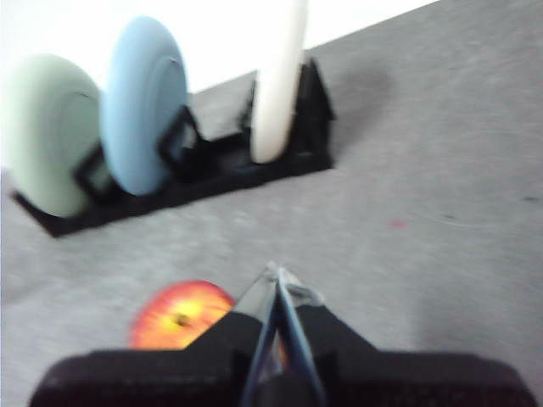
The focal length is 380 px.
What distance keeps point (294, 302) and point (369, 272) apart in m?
0.183

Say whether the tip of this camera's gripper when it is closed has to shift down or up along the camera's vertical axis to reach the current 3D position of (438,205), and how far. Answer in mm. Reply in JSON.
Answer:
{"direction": "up", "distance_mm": 23}

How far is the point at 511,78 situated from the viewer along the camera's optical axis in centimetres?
38.9

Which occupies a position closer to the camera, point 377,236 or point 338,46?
point 377,236

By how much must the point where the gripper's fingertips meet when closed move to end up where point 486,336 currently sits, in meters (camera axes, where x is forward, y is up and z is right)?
(0.076, -0.047, 0.114)

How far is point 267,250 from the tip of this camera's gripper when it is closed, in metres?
0.202

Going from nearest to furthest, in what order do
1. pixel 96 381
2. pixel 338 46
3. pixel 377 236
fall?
pixel 96 381 → pixel 377 236 → pixel 338 46

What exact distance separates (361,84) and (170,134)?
26.1 cm

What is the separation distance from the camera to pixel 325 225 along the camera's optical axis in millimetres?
330

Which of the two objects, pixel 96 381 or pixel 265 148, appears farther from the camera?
pixel 265 148

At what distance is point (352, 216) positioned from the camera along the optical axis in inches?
12.84

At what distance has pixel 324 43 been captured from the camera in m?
0.719

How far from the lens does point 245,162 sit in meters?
0.432

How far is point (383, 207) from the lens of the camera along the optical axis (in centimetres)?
31.9

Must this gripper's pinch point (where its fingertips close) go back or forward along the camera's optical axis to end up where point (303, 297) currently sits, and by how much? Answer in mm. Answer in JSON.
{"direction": "back", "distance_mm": 28}

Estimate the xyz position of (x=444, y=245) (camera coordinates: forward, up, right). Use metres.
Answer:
(0.267, -0.030, 0.115)

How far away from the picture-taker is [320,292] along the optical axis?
0.909 ft

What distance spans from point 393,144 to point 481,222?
0.138 meters

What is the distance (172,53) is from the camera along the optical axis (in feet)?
1.350

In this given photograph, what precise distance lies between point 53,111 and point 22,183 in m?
0.086

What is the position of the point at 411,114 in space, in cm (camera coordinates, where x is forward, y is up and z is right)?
(41.2, 9.5, 14.3)

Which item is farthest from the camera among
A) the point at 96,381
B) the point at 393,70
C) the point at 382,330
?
the point at 393,70

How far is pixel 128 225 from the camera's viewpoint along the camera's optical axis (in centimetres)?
47.1

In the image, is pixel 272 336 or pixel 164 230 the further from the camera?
pixel 164 230

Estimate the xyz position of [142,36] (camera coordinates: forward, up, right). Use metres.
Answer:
(0.360, 0.155, -0.128)

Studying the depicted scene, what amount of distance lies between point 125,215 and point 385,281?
34.7 cm

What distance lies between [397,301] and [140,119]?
28.2 cm
